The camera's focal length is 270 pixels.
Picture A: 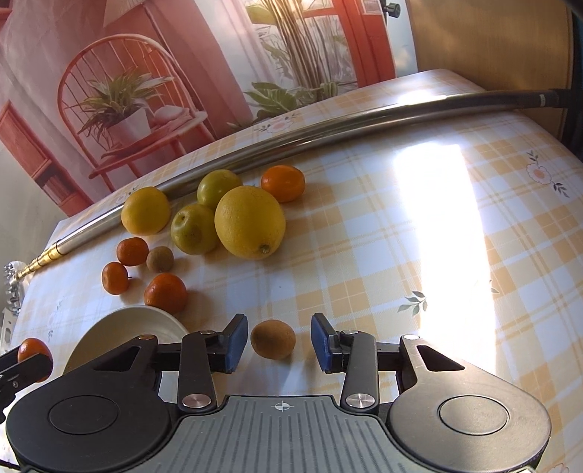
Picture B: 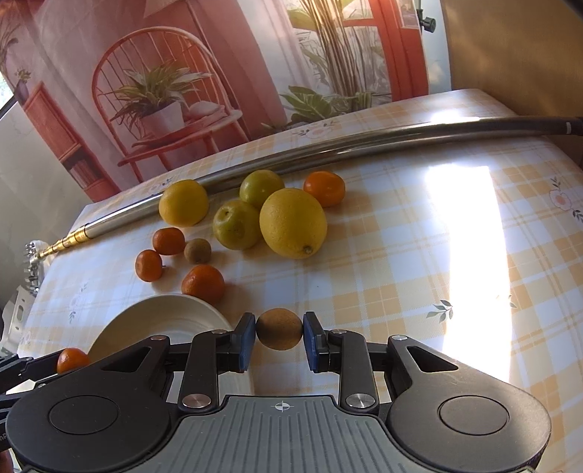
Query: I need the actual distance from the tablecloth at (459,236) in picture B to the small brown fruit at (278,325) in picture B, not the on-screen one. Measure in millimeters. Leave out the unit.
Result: 173
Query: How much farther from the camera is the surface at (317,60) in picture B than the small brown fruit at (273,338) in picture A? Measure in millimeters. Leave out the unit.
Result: 423
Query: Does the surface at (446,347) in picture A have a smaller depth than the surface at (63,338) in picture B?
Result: yes
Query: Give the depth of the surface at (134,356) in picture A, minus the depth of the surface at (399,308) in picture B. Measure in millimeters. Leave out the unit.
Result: -110
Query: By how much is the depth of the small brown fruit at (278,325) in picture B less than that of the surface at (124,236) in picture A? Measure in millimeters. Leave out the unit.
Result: 208
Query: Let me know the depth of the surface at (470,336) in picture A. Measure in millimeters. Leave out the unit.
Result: 139
